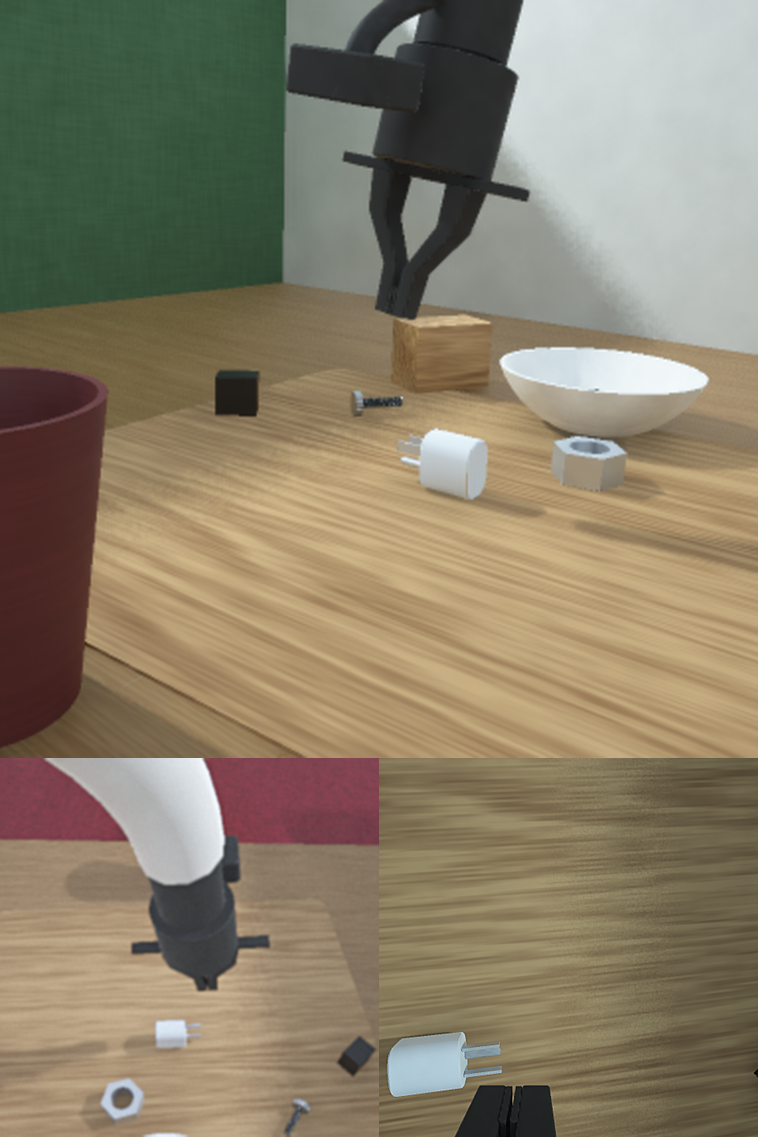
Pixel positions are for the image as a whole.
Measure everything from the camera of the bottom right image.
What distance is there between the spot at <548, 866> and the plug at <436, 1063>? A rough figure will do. 12 cm.
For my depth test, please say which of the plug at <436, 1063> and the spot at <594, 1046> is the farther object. The spot at <594, 1046>.
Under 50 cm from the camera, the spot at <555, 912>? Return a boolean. True
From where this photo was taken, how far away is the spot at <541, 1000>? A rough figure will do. 21 cm.
